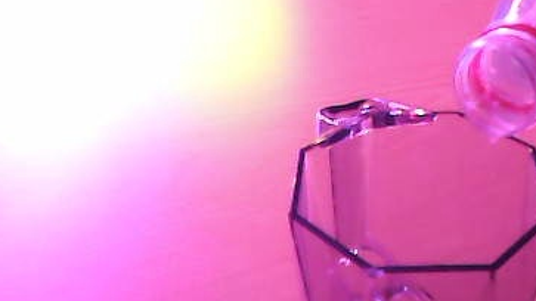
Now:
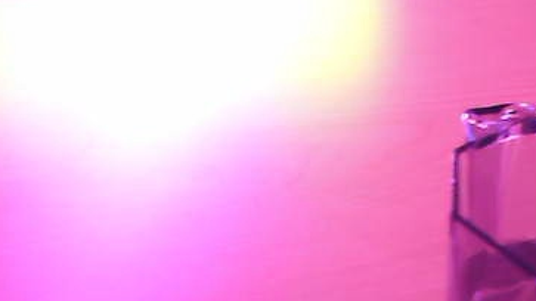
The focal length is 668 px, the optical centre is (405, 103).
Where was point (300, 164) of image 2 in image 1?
[176, 175]
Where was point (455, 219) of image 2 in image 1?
[294, 217]
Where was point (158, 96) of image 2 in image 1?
[24, 115]
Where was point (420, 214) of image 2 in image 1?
hidden
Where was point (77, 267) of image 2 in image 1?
out of view
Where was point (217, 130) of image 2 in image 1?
[88, 146]
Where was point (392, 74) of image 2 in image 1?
[275, 77]
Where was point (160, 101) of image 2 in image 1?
[25, 119]
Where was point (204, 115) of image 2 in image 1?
[74, 132]
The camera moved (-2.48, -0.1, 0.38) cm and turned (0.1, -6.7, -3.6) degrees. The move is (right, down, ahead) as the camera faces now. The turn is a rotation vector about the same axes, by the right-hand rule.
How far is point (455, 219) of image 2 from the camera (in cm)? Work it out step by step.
In image 1: (294, 217)
Lens distortion: small
Without the rotation = (294, 217) rotated by (-0.1, 6.7, 3.6) degrees = (366, 212)
Shift in x = 366 - 455 = -89 px
Pixels from centre = 366 - 405 = -39 px
Depth = (focal length * move right - pixels from centre * move ahead) / shift = (668 * (-2.48) - (-39) * 0.38) / (-89) = (-1656.64 - (-14.82)) / (-89) = -1641.82 / (-89) = 18.4 cm
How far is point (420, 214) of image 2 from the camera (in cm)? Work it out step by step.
In image 1: hidden, so can't triangulate
Estimated depth ≈ 34.2 cm
